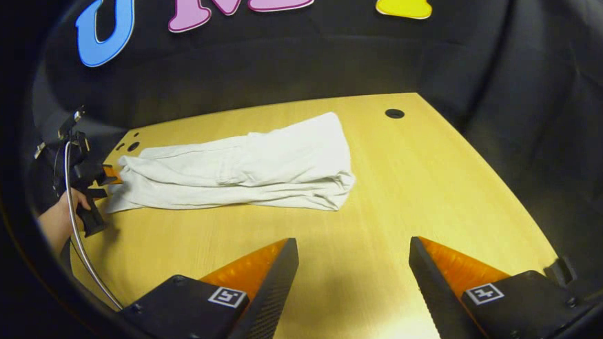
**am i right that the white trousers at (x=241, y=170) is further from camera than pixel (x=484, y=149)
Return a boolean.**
False

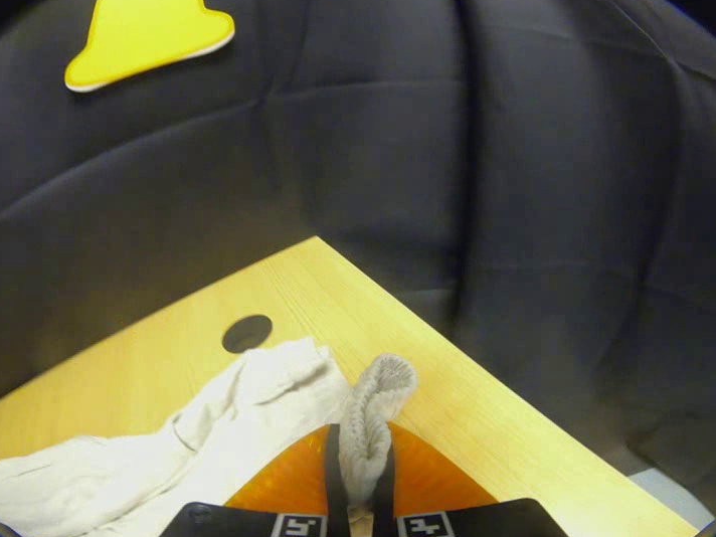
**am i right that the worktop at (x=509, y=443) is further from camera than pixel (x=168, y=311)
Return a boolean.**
False

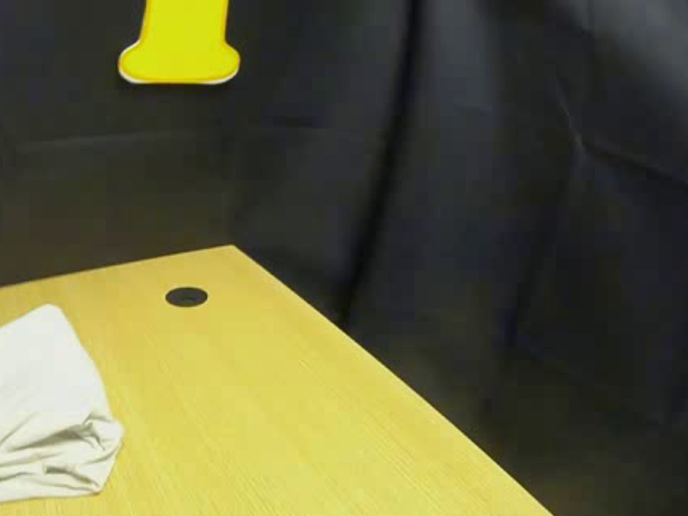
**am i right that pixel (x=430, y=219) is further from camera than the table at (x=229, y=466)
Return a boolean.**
True

